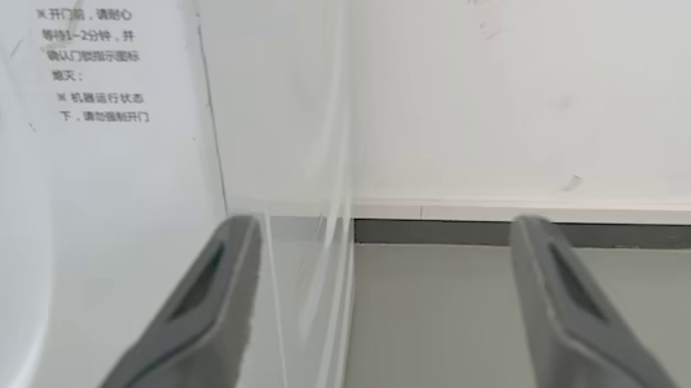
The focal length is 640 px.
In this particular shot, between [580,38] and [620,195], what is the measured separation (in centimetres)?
23.6

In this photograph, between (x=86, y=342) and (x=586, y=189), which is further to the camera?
(x=586, y=189)

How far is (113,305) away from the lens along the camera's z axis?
0.840ft

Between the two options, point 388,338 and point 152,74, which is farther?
point 388,338

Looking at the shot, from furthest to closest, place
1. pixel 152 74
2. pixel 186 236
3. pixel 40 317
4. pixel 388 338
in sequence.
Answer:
pixel 388 338
pixel 40 317
pixel 186 236
pixel 152 74

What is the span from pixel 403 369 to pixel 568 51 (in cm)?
44.0

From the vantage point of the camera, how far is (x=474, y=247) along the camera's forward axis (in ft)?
3.058

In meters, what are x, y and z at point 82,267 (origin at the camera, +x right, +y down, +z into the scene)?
(-0.101, 0.028, 0.247)

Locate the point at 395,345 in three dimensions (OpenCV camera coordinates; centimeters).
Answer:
(6.1, 18.6, 77.5)

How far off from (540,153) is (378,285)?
284 mm

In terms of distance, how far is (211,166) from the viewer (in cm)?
22.4

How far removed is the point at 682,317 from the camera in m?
0.786

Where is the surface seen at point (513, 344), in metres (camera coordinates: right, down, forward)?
(0.203, 0.184, 0.764)

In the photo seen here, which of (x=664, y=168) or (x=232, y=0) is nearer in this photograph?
(x=232, y=0)

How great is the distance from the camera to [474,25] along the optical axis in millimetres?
784

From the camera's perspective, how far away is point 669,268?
870mm

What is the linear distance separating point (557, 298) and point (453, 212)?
0.823 m

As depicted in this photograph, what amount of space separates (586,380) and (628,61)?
0.790 metres

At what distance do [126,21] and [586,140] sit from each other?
0.745 metres

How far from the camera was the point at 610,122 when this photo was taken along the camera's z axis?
32.14 inches

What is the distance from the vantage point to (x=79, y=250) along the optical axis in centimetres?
24.3

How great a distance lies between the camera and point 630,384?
0.076 meters

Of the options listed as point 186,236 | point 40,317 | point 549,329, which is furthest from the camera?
point 40,317
